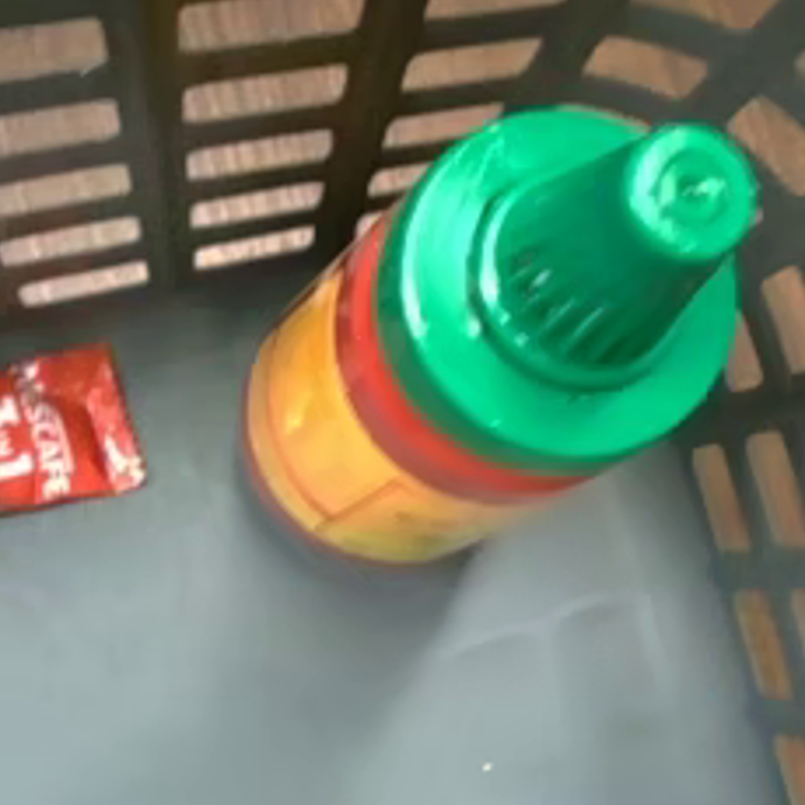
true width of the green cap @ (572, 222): 1.5 inches
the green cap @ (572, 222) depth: 4.2 inches
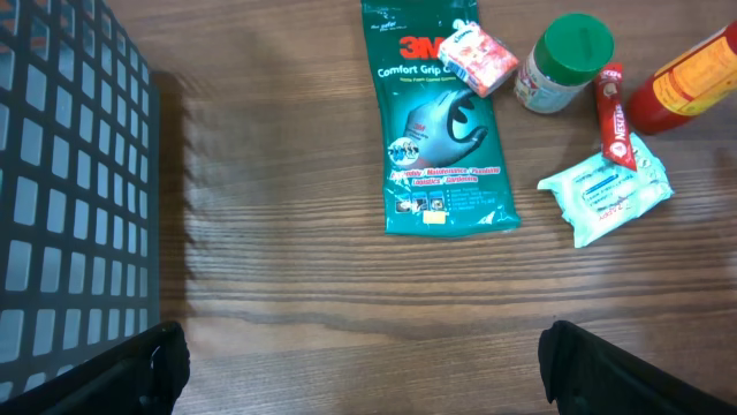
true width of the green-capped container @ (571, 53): 2.5 inches
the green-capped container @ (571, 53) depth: 13.6 inches
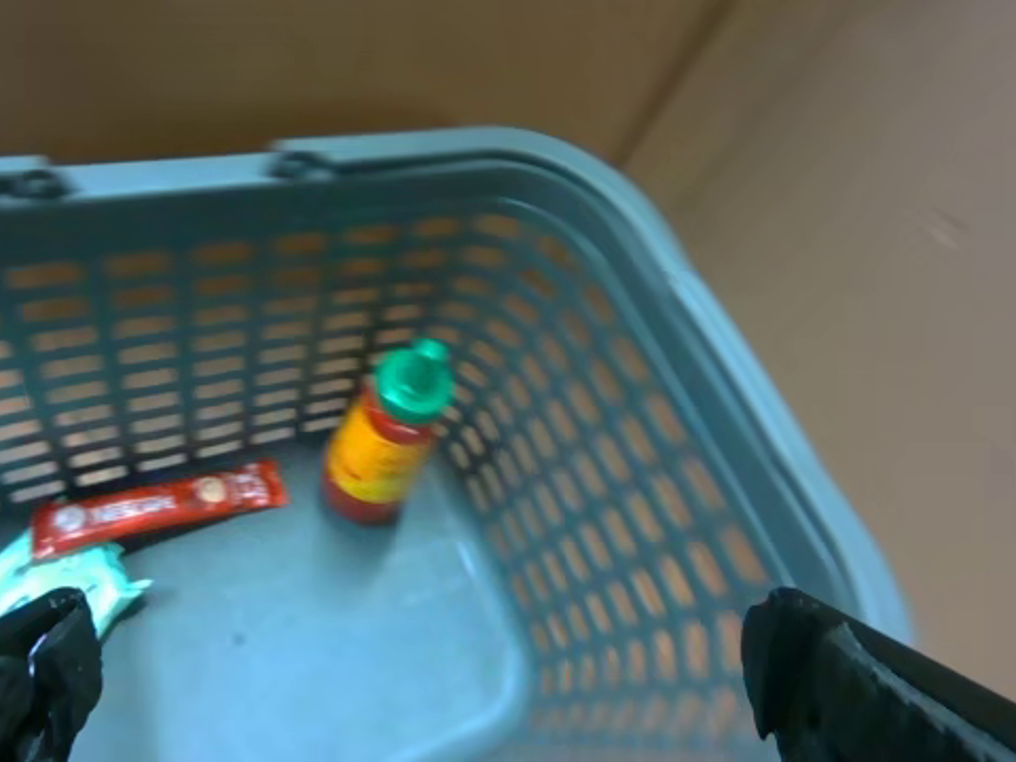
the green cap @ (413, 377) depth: 13.9 inches
